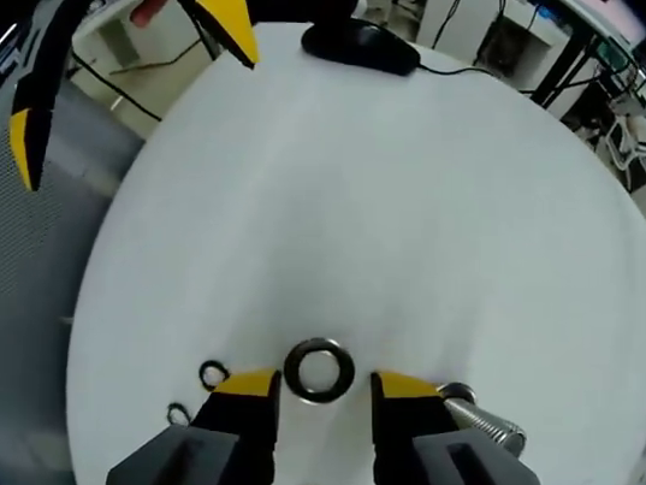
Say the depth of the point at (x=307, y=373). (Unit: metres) 0.119 m
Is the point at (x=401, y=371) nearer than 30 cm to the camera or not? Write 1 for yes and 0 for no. 1
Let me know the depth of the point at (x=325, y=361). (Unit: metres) 0.121 m
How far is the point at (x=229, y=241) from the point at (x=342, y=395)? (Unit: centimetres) 10.6 cm
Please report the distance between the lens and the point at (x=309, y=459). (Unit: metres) 0.102 m
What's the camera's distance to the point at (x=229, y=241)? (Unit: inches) 5.5 in
